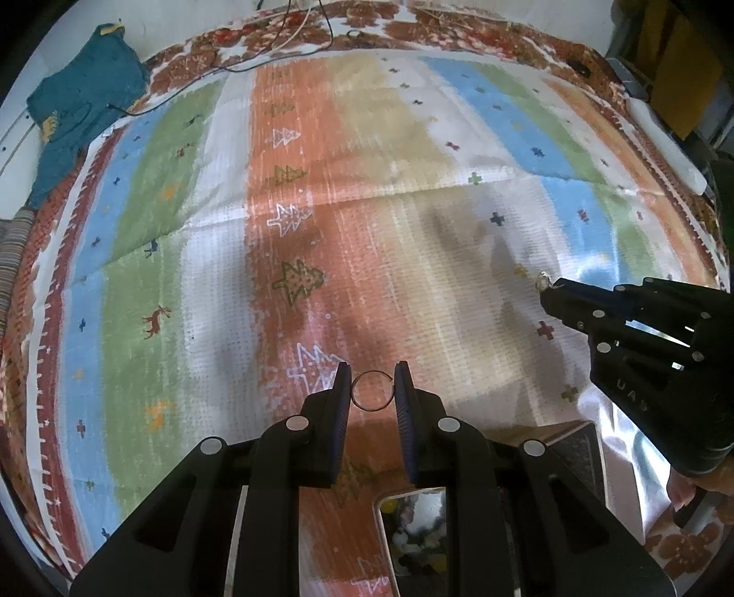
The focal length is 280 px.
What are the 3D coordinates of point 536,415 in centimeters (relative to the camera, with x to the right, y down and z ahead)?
(13.0, 8.9, 18.2)

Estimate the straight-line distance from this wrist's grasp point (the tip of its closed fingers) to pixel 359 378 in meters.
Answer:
0.06

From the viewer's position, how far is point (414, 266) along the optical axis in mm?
225

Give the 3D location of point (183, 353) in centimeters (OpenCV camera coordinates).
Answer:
(-14.9, 4.0, 18.4)

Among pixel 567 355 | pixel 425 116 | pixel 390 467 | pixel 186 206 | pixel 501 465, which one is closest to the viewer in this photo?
pixel 501 465

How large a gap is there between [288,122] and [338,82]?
0.13 meters

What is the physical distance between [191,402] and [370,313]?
15.4cm

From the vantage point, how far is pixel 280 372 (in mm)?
184

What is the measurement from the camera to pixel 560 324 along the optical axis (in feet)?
0.69

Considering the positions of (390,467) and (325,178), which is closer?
(390,467)

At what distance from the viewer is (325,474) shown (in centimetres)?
6.2

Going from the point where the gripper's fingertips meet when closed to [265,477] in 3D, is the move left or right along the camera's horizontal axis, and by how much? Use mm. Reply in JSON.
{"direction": "left", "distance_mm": 24}

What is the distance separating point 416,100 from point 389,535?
1.559ft

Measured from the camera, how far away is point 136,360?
0.582 ft

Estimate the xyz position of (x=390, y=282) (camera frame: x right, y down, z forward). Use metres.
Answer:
(0.014, -0.016, 0.218)

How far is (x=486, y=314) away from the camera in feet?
0.69

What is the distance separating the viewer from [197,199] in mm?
239

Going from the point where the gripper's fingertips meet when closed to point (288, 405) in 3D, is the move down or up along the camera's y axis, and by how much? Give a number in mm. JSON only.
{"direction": "down", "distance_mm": 34}

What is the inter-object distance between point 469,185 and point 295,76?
34.7cm

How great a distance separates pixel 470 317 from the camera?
0.21 m

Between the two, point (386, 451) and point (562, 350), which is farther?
point (562, 350)

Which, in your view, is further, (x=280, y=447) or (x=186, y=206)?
(x=186, y=206)

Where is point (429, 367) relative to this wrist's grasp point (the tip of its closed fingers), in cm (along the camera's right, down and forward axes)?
(4.1, 1.2, 6.6)

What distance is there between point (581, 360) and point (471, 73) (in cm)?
53.0

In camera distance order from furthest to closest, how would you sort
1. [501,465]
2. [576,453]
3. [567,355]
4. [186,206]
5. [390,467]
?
[186,206] → [567,355] → [390,467] → [576,453] → [501,465]

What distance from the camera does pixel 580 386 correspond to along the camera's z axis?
0.595 ft

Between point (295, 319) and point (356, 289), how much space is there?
0.167 ft
